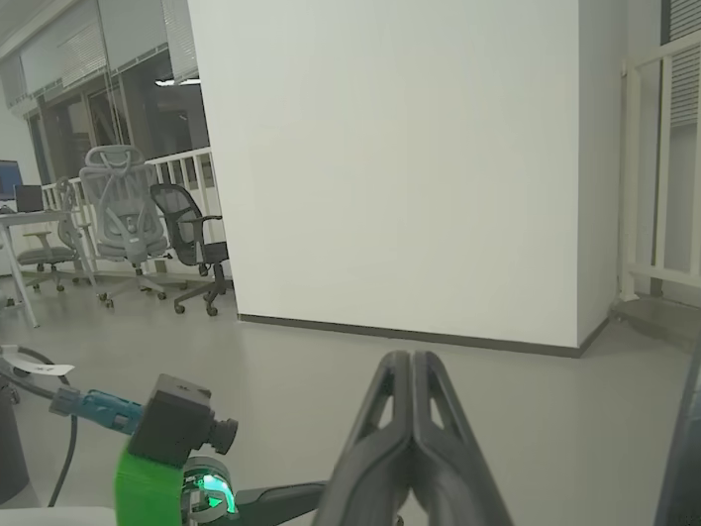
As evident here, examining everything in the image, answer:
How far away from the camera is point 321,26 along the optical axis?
6.534 ft

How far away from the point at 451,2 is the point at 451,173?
570 mm

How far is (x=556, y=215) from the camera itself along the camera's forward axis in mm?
1585

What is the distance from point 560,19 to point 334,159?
3.339 ft

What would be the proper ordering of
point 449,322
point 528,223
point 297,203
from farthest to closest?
point 297,203 → point 449,322 → point 528,223

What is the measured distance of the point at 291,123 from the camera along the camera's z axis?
87.07 inches

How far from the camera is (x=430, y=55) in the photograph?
1730 millimetres

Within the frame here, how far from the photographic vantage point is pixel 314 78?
6.833 ft

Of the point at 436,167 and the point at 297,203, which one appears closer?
the point at 436,167

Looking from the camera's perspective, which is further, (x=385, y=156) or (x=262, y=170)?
(x=262, y=170)

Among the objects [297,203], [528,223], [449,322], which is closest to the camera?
[528,223]

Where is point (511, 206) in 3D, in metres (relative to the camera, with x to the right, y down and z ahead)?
(0.560, -0.199, 1.673)

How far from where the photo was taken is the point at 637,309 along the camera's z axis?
1841mm

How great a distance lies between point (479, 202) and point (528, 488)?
1.03 meters

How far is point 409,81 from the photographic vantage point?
5.920 feet

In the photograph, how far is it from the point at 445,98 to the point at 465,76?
104mm

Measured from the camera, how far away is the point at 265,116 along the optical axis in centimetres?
229.0

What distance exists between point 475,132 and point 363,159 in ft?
1.64

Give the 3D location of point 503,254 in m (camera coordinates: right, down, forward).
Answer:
(0.549, -0.033, 1.724)

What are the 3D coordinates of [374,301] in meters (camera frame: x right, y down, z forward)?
(0.098, 0.170, 2.115)

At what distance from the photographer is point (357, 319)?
2190mm

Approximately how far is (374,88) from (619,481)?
1558 mm

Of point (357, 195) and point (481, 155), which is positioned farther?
point (357, 195)
